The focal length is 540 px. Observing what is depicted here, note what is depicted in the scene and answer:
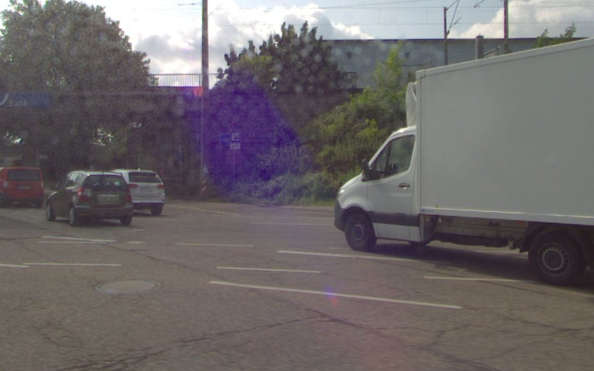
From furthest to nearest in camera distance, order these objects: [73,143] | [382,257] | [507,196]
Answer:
[73,143] > [382,257] > [507,196]

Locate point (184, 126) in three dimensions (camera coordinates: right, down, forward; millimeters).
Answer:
(-7178, -3597, 33794)

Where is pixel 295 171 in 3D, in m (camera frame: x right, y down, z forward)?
(-0.10, -0.72, 28.73)

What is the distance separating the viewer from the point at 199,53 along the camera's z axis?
96.4 ft

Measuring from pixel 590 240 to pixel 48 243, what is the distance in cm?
1063

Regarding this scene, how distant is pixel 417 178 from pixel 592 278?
2.96 m

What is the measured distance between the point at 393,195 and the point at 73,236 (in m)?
8.49

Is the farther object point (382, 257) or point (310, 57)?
point (310, 57)

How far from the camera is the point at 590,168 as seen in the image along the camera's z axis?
701 cm

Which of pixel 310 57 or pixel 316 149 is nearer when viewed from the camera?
pixel 316 149

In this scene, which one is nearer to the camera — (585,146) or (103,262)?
(585,146)

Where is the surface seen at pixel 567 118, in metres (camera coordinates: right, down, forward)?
(3.45, -0.84, 7.23)

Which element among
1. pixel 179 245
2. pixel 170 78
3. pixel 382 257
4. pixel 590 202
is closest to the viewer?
pixel 590 202

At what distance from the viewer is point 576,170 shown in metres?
7.15

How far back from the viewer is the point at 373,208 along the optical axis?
32.6 ft

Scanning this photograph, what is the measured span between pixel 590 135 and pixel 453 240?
2894 mm

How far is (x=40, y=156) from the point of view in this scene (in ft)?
197

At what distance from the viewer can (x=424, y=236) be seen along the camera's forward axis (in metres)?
9.69

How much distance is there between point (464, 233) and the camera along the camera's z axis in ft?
29.9

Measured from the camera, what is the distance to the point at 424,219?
29.1ft

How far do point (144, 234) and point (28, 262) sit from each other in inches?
217

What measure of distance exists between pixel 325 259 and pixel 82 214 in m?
8.28

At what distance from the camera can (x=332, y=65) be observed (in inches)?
2371
